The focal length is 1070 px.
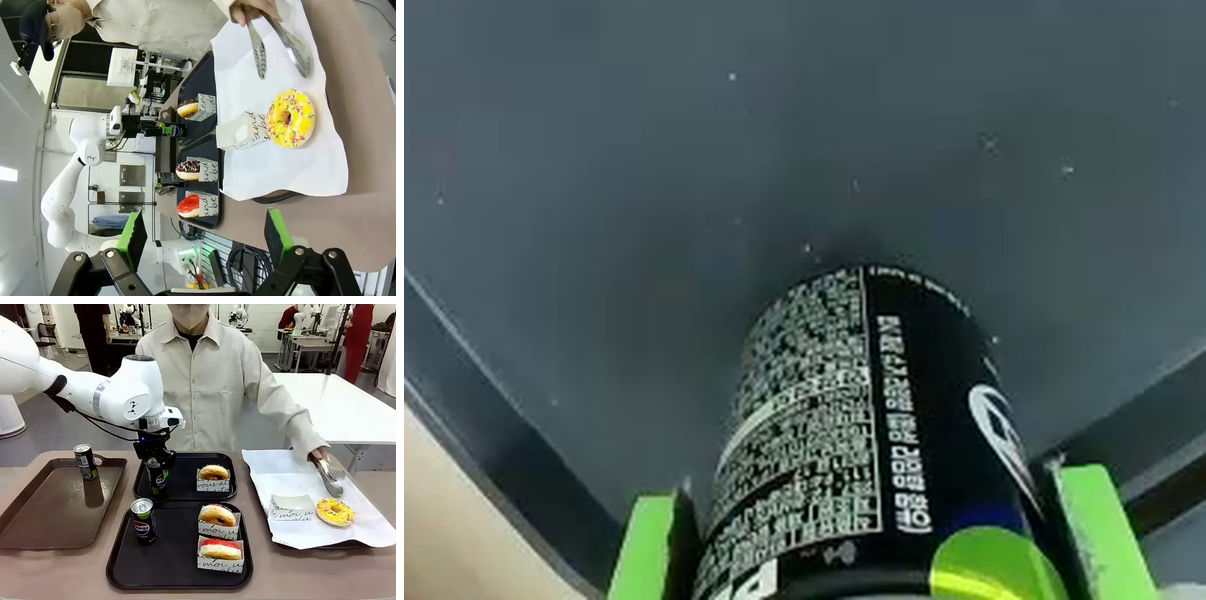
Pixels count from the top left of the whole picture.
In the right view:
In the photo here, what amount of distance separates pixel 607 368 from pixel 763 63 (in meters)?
0.07

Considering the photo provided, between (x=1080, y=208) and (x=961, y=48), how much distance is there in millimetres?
41

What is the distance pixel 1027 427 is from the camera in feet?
0.76

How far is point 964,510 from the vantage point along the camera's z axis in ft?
0.41

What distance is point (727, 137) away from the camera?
8.30 inches

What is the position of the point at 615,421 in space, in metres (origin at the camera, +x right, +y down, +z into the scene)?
(-0.042, 0.027, 0.234)

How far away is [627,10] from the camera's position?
203mm

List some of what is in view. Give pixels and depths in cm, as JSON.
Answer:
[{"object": "can", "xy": [863, 516], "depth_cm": 12.1}]

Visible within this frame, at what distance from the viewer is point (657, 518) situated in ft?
0.48

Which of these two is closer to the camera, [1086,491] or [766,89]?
[1086,491]

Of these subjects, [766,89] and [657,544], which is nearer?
[657,544]

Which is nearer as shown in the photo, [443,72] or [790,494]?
[790,494]

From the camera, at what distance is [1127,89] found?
203mm

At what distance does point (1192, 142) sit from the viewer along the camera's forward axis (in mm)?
206

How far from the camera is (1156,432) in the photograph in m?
0.23

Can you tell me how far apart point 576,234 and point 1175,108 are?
12.5cm

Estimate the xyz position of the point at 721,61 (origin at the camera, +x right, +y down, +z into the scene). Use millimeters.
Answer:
(-16, -47, 205)
